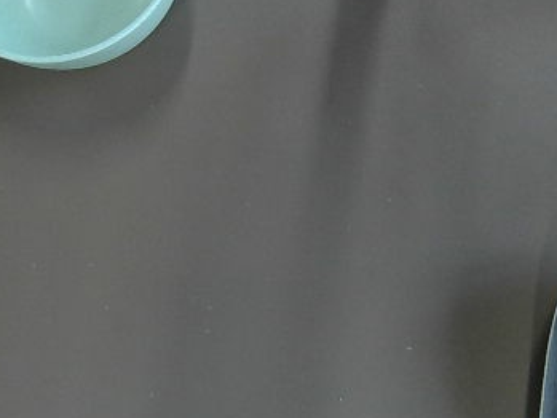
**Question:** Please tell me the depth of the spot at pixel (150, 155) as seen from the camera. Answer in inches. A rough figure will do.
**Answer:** 16 in

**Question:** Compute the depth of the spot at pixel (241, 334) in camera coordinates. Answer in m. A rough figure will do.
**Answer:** 0.39 m

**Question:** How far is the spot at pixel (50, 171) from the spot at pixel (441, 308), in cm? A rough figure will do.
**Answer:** 22 cm

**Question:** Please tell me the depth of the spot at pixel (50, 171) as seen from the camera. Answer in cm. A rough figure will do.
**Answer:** 41 cm

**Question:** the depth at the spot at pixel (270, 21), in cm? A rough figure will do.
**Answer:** 41 cm

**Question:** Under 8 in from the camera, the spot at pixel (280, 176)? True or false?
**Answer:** false

